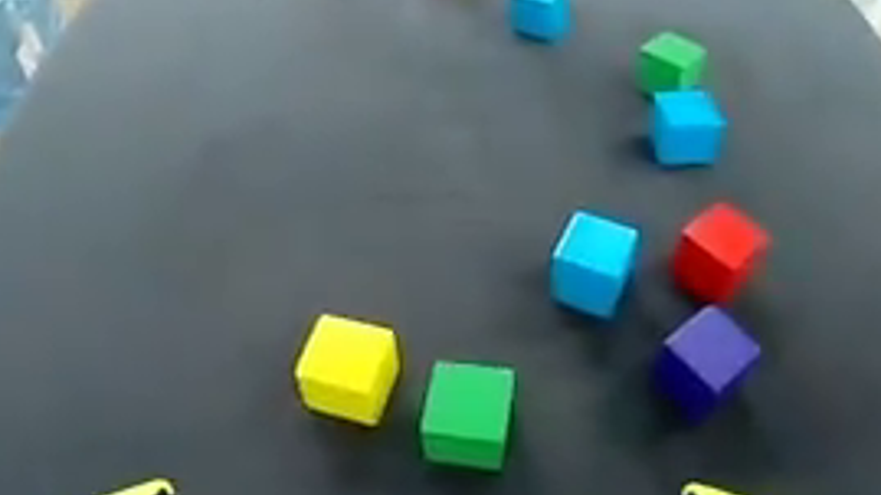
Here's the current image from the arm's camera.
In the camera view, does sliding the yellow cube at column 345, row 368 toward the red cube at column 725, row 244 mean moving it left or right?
right
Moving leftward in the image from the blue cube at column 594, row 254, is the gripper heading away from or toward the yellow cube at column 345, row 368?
toward
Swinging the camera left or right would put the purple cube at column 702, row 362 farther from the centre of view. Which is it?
left
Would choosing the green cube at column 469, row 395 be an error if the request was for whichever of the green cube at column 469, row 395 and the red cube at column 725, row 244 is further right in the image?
yes
